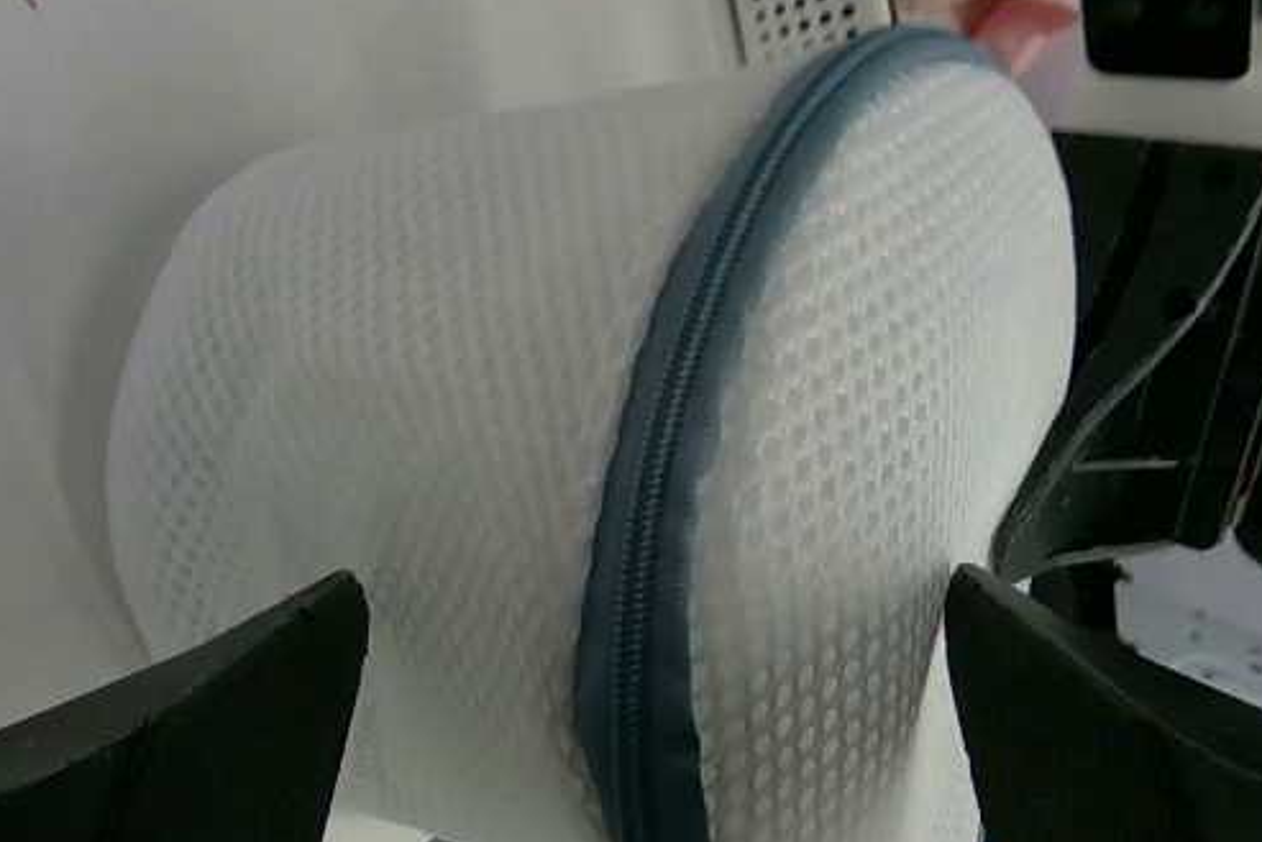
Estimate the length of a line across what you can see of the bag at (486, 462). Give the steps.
Actual size ≈ 15.0 cm
Edge pixels: (121, 393), (984, 557)
Apparent size = sqrt((984 - 121)^2 + (557 - 393)^2) = 878 px
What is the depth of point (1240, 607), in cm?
43.8
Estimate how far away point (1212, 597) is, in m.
0.440
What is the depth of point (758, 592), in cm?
11.7
